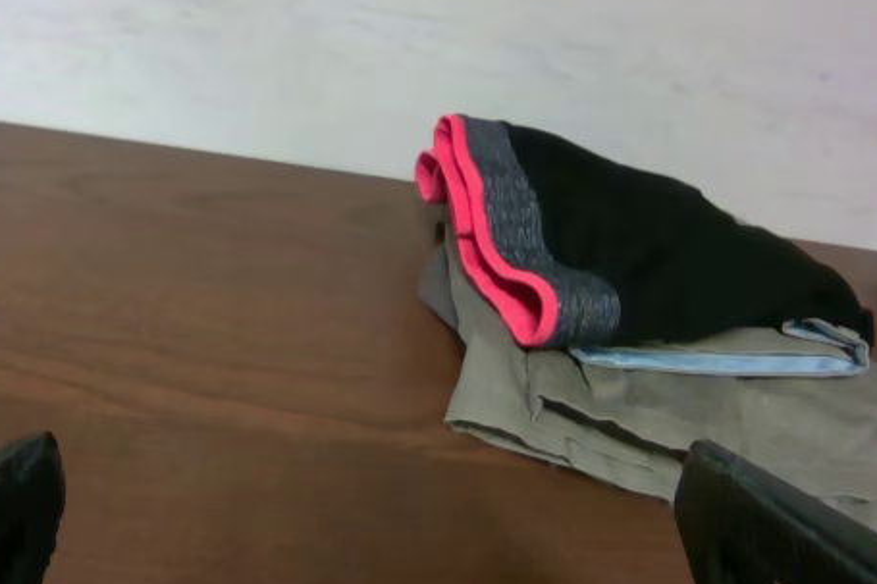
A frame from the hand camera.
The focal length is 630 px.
To grasp the black garment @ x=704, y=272, the jaws have to slide right.
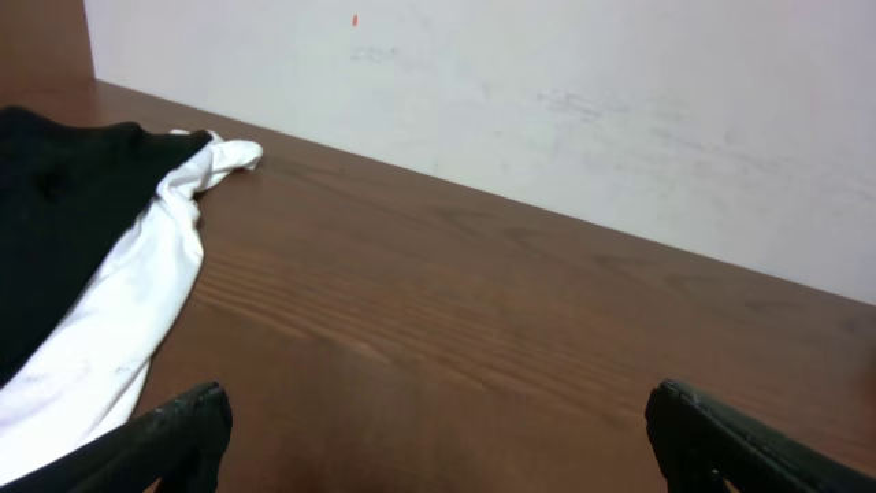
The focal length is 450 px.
To grasp the black garment @ x=80, y=173, the jaws have to slide left.
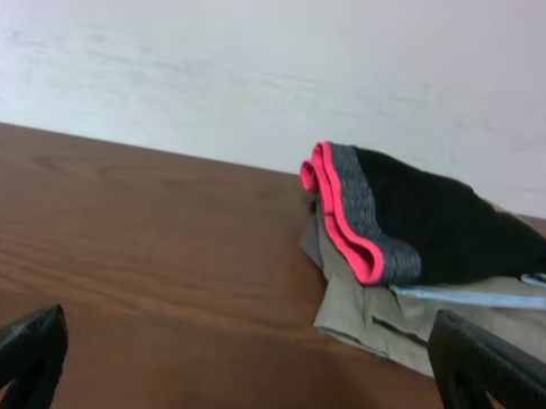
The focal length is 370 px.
To grasp the black garment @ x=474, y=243, the jaws have to slide right.
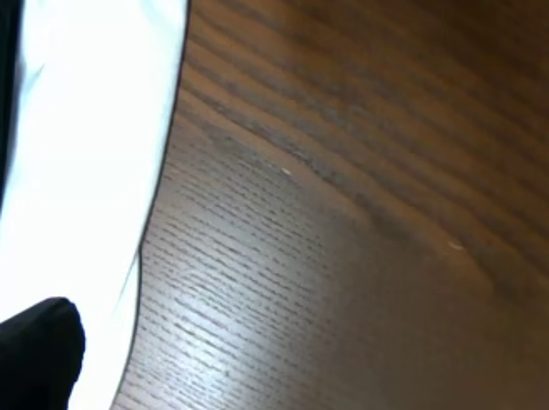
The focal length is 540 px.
To grasp the white garment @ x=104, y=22, the jaws have to slide left.
